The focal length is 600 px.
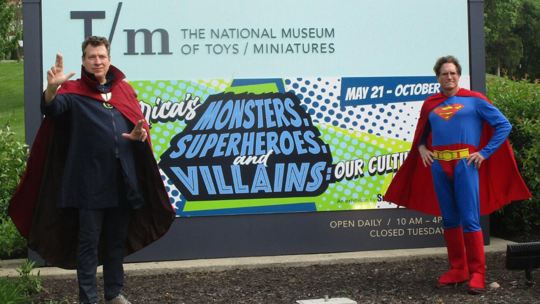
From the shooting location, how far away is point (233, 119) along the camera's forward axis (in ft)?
20.0

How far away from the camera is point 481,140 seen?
5203 mm

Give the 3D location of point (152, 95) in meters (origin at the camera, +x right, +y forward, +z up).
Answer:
(-1.16, 5.97, 0.57)

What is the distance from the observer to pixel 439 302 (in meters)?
4.58

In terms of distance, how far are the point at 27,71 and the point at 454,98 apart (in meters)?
3.96

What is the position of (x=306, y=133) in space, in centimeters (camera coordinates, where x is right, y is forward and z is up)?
(38, 621, 19)

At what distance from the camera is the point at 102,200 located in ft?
13.6

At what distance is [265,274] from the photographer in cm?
565

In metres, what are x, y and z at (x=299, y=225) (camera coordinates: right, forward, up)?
(0.31, 6.26, -0.76)

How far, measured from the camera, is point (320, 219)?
6.30 meters

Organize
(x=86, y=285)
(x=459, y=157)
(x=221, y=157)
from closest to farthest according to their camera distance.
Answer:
1. (x=86, y=285)
2. (x=459, y=157)
3. (x=221, y=157)

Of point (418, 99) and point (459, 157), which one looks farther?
point (418, 99)

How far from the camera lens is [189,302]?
188 inches

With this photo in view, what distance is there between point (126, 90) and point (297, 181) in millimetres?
2303

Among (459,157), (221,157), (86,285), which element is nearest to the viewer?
(86,285)

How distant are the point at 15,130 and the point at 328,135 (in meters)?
17.0

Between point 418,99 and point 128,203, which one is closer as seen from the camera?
point 128,203

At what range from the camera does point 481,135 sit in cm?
520

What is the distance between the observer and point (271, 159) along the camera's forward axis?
6152 millimetres

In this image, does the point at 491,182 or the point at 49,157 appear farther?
the point at 491,182

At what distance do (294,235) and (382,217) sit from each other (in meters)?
0.97

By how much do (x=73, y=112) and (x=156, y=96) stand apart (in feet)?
6.12

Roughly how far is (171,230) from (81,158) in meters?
2.09
